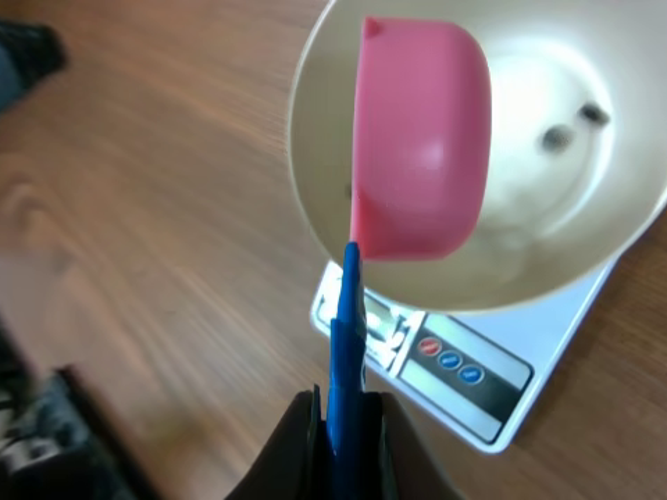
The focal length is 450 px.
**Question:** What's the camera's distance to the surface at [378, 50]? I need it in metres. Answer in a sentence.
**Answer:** Seen from the camera, the surface at [378, 50] lies at a depth of 0.110 metres.

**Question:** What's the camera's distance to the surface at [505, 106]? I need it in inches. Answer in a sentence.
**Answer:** Measured from the camera, the surface at [505, 106] is 8.9 inches away.

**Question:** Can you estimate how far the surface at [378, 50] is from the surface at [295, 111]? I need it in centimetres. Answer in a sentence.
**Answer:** Between the surface at [295, 111] and the surface at [378, 50], the distance is 12.1 centimetres.

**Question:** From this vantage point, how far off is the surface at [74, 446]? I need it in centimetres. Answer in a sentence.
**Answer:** From the viewpoint of this photo, the surface at [74, 446] is 49.3 centimetres away.

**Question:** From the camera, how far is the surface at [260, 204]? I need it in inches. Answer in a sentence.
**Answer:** Measured from the camera, the surface at [260, 204] is 15.0 inches away.

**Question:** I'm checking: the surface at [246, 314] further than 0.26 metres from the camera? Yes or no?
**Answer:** yes

